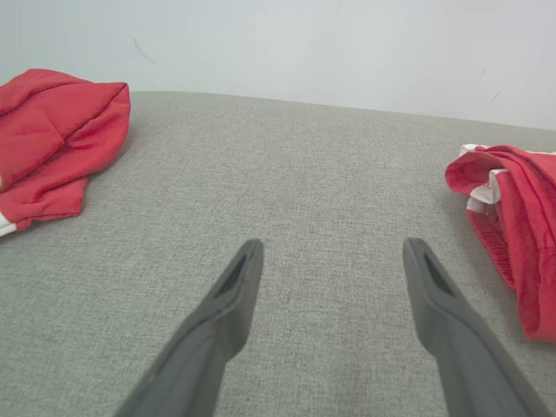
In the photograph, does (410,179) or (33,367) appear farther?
(410,179)

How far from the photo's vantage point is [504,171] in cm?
18.0

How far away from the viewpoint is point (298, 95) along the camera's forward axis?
59.7 centimetres

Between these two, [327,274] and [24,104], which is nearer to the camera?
[327,274]

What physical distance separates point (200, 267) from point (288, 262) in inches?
2.03

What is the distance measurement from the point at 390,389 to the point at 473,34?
0.553 meters

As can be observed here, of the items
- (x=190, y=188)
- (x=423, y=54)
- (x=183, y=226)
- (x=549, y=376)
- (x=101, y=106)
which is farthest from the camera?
(x=423, y=54)

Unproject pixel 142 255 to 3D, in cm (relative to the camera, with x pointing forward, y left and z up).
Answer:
(22.1, 8.1, -2.9)

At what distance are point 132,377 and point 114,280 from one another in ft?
0.200

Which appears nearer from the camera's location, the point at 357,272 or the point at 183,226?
the point at 357,272

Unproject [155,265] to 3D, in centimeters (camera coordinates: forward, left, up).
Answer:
(21.4, 7.1, -3.4)

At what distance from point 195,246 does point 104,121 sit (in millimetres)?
159

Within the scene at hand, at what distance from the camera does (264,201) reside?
0.255m

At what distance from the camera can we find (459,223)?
9.07 inches

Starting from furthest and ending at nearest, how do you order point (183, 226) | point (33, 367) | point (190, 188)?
point (190, 188), point (183, 226), point (33, 367)

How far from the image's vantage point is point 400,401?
0.148 metres

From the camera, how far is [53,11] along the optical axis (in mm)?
590

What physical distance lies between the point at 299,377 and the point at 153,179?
0.190 metres

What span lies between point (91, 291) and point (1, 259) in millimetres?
69

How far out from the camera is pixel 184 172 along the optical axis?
0.947 feet

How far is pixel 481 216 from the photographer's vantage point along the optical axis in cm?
21.8

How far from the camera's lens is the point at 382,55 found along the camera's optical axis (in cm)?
54.4

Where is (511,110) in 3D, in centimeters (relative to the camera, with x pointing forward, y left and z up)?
(54.7, -39.2, 16.8)
